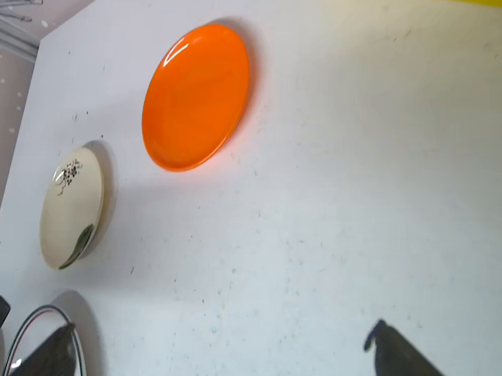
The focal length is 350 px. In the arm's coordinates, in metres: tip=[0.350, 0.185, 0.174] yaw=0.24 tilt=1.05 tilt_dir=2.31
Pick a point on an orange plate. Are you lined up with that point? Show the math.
Orange plate: at (198, 89)
Where the gripper would land if lowered vertically: (396, 325)
Error right in the image ≈ -0.161 m
Error up in the image ≈ 0.210 m
Image right, in the arm's axes = (cos(yaw), sin(yaw)) = (cos(0.24), sin(0.24)) = (0.971, 0.238)
Image up, in the arm's axes = (-sin(yaw), cos(yaw)) = (-0.238, 0.971)
Move = error right * image right + error up * image up = -0.161 * (0.971, 0.238) + 0.210 * (-0.238, 0.971) = (-0.206, 0.166) m
Target = tip + move = (0.350, 0.185) + (-0.206, 0.166) = (0.144, 0.351) m
Distance to move = sqrt((-0.206)^2 + 0.166^2) = 0.265 m
Lined up (within 0.02 m)? 0.265 >= 0.02, so no
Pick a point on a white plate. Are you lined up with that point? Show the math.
White plate: at (38, 321)
Where the gripper would land if lowered vertically: (396, 325)
Error right in the image ≈ -0.415 m
Error up in the image ≈ -0.011 m
Image right, in the arm's axes = (cos(yaw), sin(yaw)) = (cos(0.24), sin(0.24)) = (0.971, 0.238)
Image up, in the arm's axes = (-sin(yaw), cos(yaw)) = (-0.238, 0.971)
Move = error right * image right + error up * image up = -0.415 * (0.971, 0.238) + (-0.011) * (-0.238, 0.971) = (-0.400, -0.109) m
Target = tip + move = (0.350, 0.185) + (-0.400, -0.109) = (-0.050, 0.076) m
Distance to move = sqrt((-0.400)^2 + (-0.109)^2) = 0.415 m
Lined up (within 0.02 m)? 0.415 >= 0.02, so no
